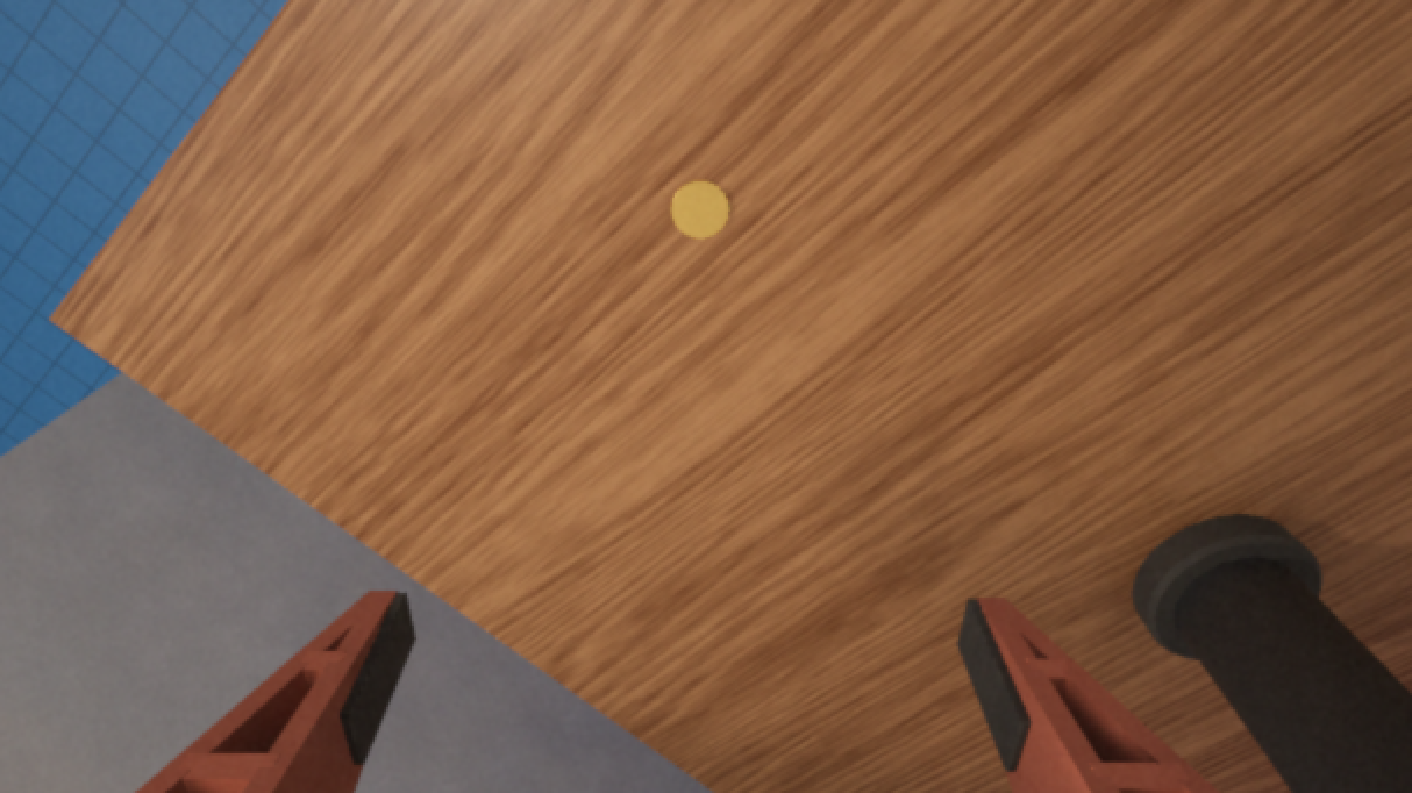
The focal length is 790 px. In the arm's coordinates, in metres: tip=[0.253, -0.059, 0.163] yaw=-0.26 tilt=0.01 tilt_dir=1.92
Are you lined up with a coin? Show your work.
Coin: pixel (699, 210)
Going straight down, the gripper lands at: (695, 211)
Gap right in the image ≈ 0.002 m
Gap up in the image ≈ 0.001 m
Image right, in the arm's axes = (cos(yaw), sin(yaw)) = (cos(-0.26), sin(-0.26)) = (0.966, -0.257)
Image up, in the arm's axes = (-sin(yaw), cos(yaw)) = (0.257, 0.966)
Move = gap right × image right + gap up × image up = 0.002 × (0.966, -0.257) + 0.001 × (0.257, 0.966) = (0.002, 0.000) m
Target = tip + move = (0.253, -0.059) + (0.002, 0.000) = (0.255, -0.059) m
Distance to move = √(0.002² + 0.000²) = 0.002 m
Lined up (within 0.02 m)? 0.002 < 0.02, so yes
